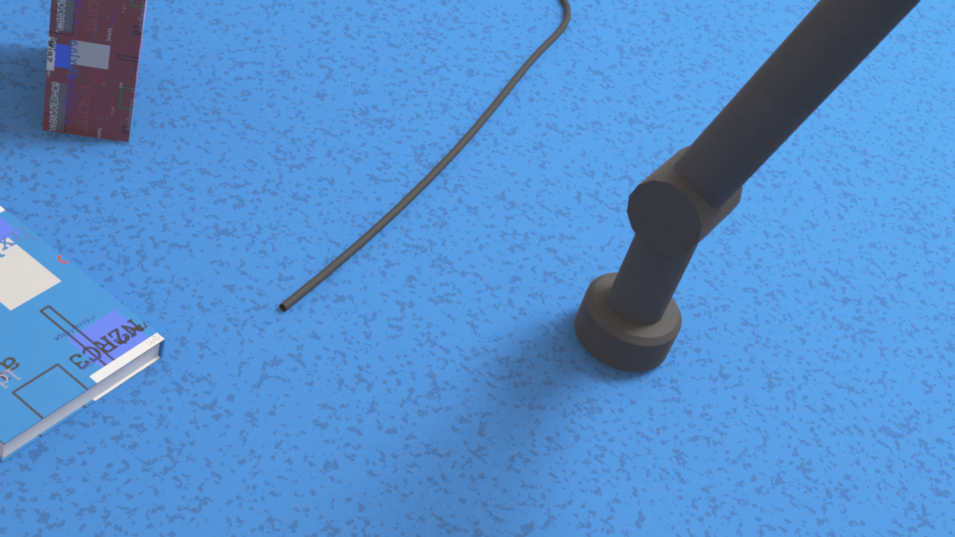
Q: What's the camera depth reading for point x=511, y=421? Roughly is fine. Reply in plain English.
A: The range from the camera to point x=511, y=421 is 38 in.
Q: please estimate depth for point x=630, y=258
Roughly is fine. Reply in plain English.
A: Looking through the camera, point x=630, y=258 is about 39 in away.
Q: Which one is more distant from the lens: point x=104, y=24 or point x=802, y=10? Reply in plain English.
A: Comparing point x=104, y=24 with point x=802, y=10, the object at greater depth is point x=802, y=10.
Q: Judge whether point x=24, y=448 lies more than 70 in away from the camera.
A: No.
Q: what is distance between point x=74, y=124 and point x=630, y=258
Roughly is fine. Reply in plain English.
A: The vector from point x=74, y=124 to point x=630, y=258 has a length of 16 in.
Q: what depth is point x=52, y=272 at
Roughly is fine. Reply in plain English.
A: Looking through the camera, point x=52, y=272 is about 37 in away.
